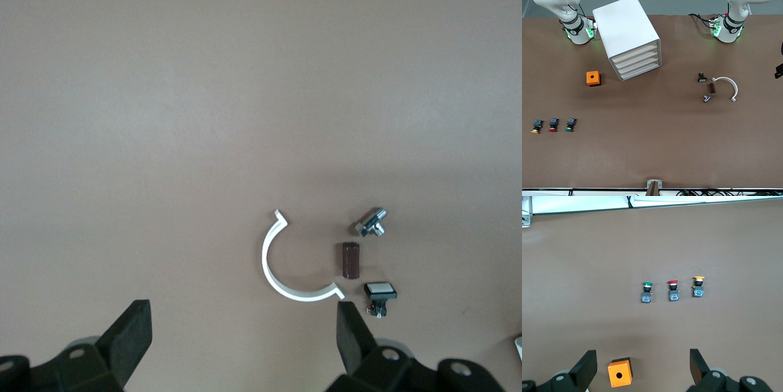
To line up with the white curved clamp at pixel column 276, row 283, the gripper must shift right.
As far as I can tell, the white curved clamp at pixel column 276, row 283 is 572 millimetres from the camera.
